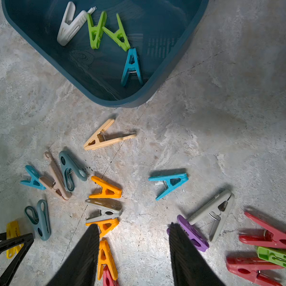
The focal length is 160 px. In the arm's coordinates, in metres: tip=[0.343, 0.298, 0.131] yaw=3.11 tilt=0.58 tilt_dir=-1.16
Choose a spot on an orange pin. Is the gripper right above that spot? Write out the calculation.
Orange pin: pixel (106, 257)
Where the gripper would land: (155, 187)
Gap right in the image: about -0.069 m
Gap up in the image: about -0.095 m
Image right, in the arm's axes = (cos(yaw), sin(yaw)) = (cos(3.11), sin(3.11)) = (-1.000, 0.032)
Image up, in the arm's axes = (-sin(yaw), cos(yaw)) = (-0.032, -1.000)
Move = gap right * image right + gap up * image up = -0.069 * (-1.000, 0.032) + (-0.095) * (-0.032, -1.000) = (0.072, 0.093) m
New position = tip + move = (0.343, 0.298) + (0.072, 0.093) = (0.415, 0.391) m
Distance to move = sqrt(0.072^2 + 0.093^2) = 0.118 m
Lined up (within 0.02 m)? 0.118 >= 0.02, so no
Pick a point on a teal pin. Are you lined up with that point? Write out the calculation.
Teal pin: pixel (132, 66)
Where the gripper would land: (155, 187)
Gap right in the image: about -0.028 m
Gap up in the image: about 0.151 m
Image right, in the arm's axes = (cos(yaw), sin(yaw)) = (cos(3.11), sin(3.11)) = (-1.000, 0.032)
Image up, in the arm's axes = (-sin(yaw), cos(yaw)) = (-0.032, -1.000)
Move = gap right * image right + gap up * image up = -0.028 * (-1.000, 0.032) + 0.151 * (-0.032, -1.000) = (0.023, -0.152) m
New position = tip + move = (0.343, 0.298) + (0.023, -0.152) = (0.366, 0.146) m
Distance to move = sqrt(0.023^2 + (-0.152)^2) = 0.154 m
Lined up (within 0.02 m)? 0.154 >= 0.02, so no
